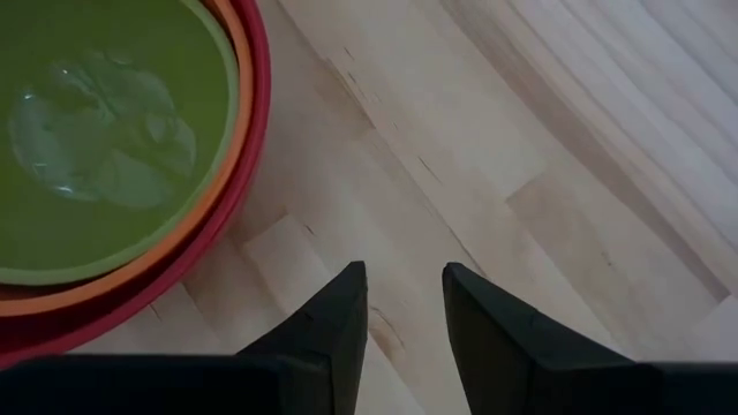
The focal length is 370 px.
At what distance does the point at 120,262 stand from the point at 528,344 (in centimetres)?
19.5

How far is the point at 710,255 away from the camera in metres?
0.28

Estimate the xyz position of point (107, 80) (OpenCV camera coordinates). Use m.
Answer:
(-0.178, -0.088, 0.251)

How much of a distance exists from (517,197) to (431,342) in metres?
0.13

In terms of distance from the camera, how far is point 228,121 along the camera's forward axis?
20.2 cm

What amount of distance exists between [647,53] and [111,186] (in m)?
0.43

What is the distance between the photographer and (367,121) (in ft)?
0.98

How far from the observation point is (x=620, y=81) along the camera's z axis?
0.31 m

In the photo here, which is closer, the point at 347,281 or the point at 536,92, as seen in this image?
the point at 347,281

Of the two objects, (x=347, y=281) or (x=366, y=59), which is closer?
(x=347, y=281)

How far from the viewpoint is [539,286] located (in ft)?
0.89

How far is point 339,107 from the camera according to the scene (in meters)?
0.30

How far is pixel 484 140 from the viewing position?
0.971 feet

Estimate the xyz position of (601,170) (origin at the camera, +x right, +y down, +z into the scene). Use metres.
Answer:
(0.181, -0.031, 0.291)

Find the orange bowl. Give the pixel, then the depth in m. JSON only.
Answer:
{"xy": [243, 69], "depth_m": 0.202}

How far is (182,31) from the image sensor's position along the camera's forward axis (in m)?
0.23

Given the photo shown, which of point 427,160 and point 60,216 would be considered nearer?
point 60,216

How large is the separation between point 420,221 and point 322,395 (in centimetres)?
23.5
